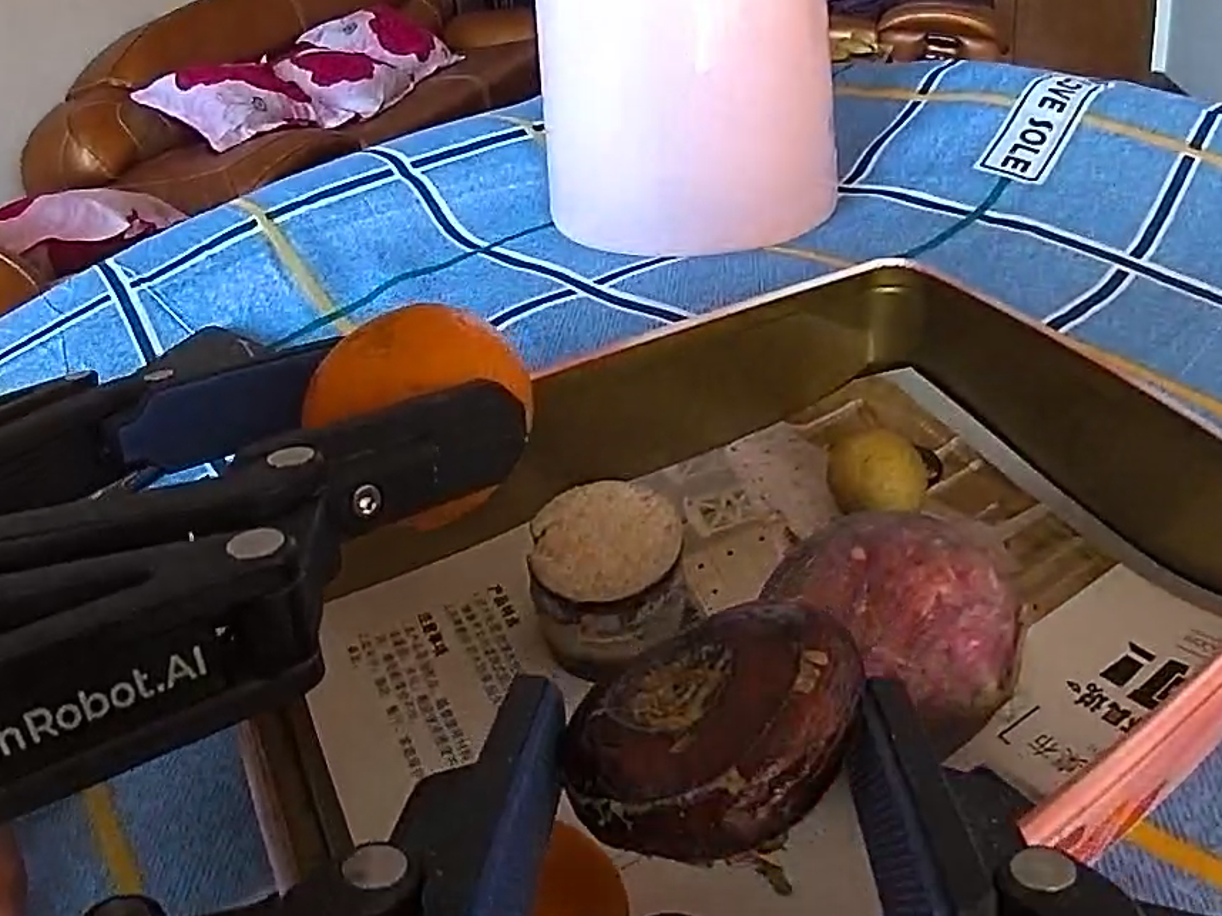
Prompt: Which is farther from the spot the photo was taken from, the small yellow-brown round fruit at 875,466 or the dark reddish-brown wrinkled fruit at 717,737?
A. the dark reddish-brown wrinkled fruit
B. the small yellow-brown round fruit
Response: B

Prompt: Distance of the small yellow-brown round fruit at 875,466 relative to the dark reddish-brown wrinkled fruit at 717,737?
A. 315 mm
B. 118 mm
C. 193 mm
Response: B

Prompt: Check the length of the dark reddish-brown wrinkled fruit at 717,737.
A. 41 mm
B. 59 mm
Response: A

